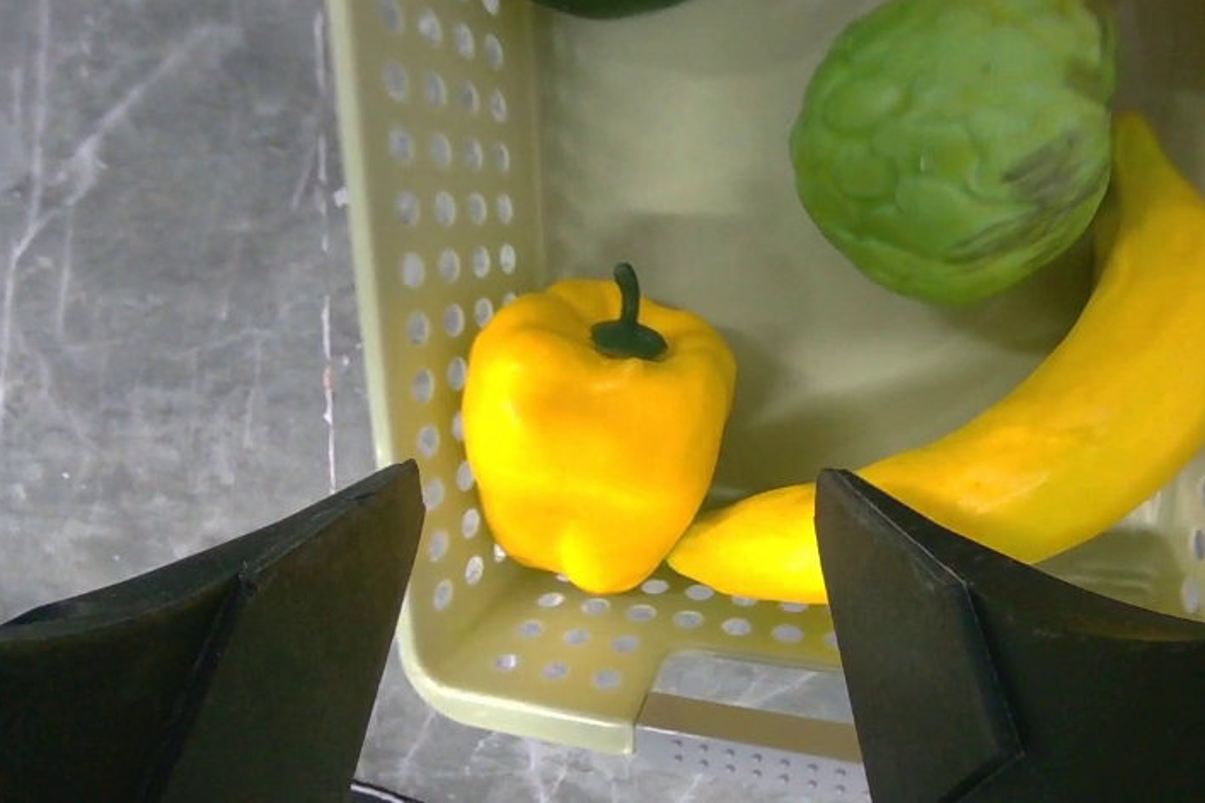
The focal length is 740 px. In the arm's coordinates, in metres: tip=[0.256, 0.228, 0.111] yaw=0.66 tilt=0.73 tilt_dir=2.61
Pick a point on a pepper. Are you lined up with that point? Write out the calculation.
Pepper: at (600, 375)
Spot straight below the gripper: (660, 447)
Gap right in the image ≈ -0.014 m
Gap up in the image ≈ 0.016 m
Image right, in the arm's axes = (cos(yaw), sin(yaw)) = (cos(0.66), sin(0.66)) = (0.790, 0.613)
Image up, in the arm's axes = (-sin(yaw), cos(yaw)) = (-0.613, 0.790)
Move = gap right × image right + gap up × image up = -0.014 × (0.790, 0.613) + 0.016 × (-0.613, 0.790) = (-0.021, 0.004) m
Target = tip + move = (0.256, 0.228) + (-0.021, 0.004) = (0.235, 0.232) m
Length of the move = √((-0.021)² + 0.004²) = 0.021 m
Lined up (within 0.02 m)? 0.021 ≥ 0.02, so no
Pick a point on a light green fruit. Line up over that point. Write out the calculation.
Light green fruit: at (951, 128)
Spot straight below the gripper: (660, 447)
Gap right in the image ≈ 0.060 m
Gap up in the image ≈ 0.069 m
Image right, in the arm's axes = (cos(yaw), sin(yaw)) = (cos(0.66), sin(0.66)) = (0.790, 0.613)
Image up, in the arm's axes = (-sin(yaw), cos(yaw)) = (-0.613, 0.790)
Move = gap right × image right + gap up × image up = 0.060 × (0.790, 0.613) + 0.069 × (-0.613, 0.790) = (0.005, 0.091) m
Target = tip + move = (0.256, 0.228) + (0.005, 0.091) = (0.261, 0.319) m
Length of the move = √(0.005² + 0.091²) = 0.091 m
Lined up to begin with (within 0.02 m)? 0.091 ≥ 0.02, so no
